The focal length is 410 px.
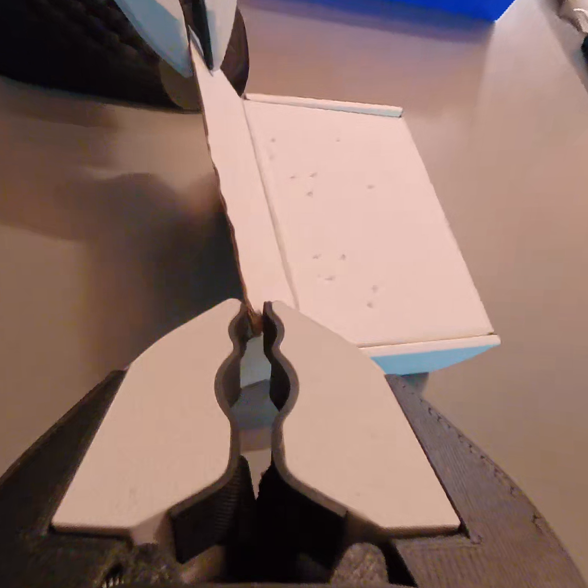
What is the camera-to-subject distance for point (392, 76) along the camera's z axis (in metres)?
0.391

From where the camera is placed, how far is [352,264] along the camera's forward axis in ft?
0.675

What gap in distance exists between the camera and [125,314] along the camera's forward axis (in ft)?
0.687

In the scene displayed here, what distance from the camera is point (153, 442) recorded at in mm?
73

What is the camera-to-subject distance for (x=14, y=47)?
24.5 centimetres

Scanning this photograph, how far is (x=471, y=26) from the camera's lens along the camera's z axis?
1.573 feet

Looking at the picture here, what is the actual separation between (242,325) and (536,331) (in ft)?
0.857

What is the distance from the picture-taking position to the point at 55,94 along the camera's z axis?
259mm

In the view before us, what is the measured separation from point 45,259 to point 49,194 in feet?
0.137

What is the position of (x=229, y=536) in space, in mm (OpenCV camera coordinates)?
(-29, 107, 169)

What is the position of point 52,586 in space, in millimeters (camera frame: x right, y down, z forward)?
(-33, 40, 50)

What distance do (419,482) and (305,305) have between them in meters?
0.119

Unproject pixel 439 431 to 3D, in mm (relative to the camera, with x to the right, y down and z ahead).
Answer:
(28, 28, 82)

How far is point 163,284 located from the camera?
8.85 inches

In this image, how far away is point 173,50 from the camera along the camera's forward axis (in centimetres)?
18.4
